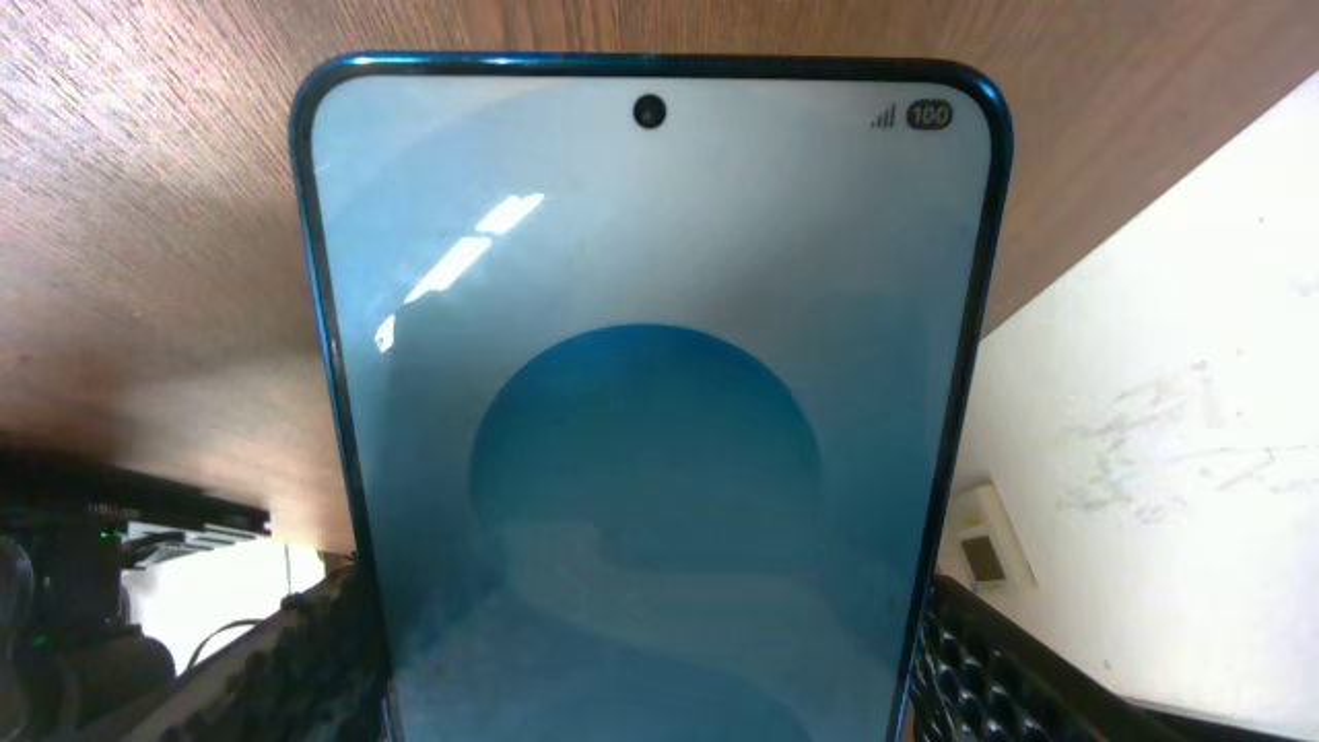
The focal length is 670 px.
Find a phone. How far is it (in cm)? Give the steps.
Position in the image: (652, 248)
Opposite edges: (332, 397), (965, 397)
Size in the image = 965 - 332 = 633 px
Actual size ≈ 7.7 cm
Depth = focal length · actual size / size in the image = 670 · 7.7 / 633 = 8.2 cm
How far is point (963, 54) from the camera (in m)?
0.271
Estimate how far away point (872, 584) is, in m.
0.089
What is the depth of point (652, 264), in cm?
7.5
